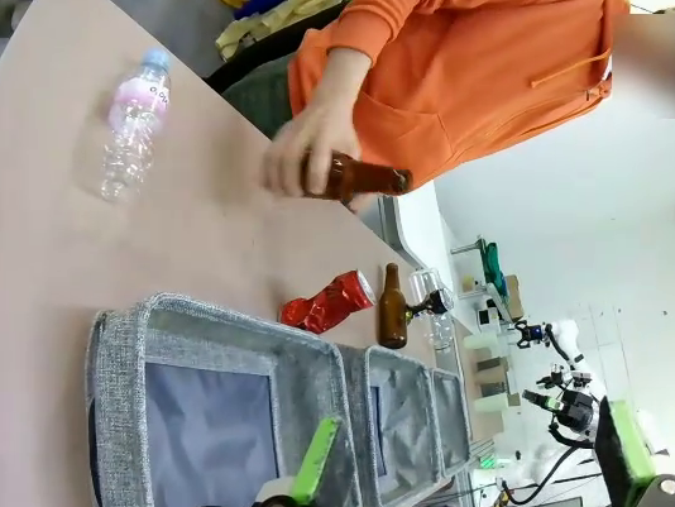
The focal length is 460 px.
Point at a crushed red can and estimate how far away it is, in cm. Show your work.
Position in the image: (346, 296)
Edges: (319, 293), (336, 324)
Size in pixels = sqrt((336 - 319)^2 + (324 - 293)^2) = 35 px
True size: about 4.5 cm
Depth = focal length * true size / size in pixels = 460 * 4.5 / 35 = 59.1 cm
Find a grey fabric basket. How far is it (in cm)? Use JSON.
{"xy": [172, 335], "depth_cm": 38.0}
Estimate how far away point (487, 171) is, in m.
2.89
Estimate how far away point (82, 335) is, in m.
0.30
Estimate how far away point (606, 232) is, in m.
3.46
